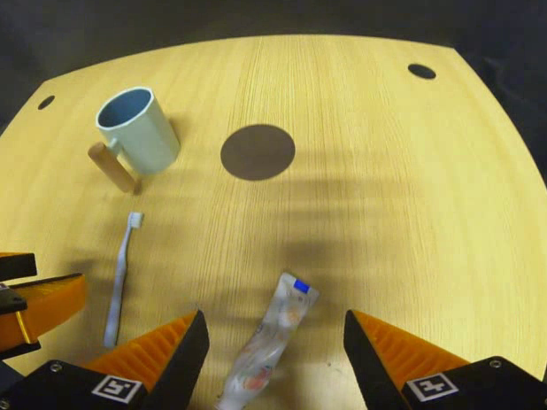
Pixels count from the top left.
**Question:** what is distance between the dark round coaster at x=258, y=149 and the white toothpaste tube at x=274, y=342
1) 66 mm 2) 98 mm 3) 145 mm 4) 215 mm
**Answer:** 4) 215 mm

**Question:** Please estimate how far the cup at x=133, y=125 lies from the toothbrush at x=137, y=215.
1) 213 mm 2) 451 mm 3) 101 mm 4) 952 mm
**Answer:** 3) 101 mm

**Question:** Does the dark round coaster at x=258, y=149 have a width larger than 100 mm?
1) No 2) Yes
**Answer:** 1) No

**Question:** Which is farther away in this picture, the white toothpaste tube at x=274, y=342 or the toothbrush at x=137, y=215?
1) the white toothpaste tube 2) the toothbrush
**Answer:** 2) the toothbrush

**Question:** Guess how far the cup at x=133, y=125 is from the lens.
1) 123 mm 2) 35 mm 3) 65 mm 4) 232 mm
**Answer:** 4) 232 mm

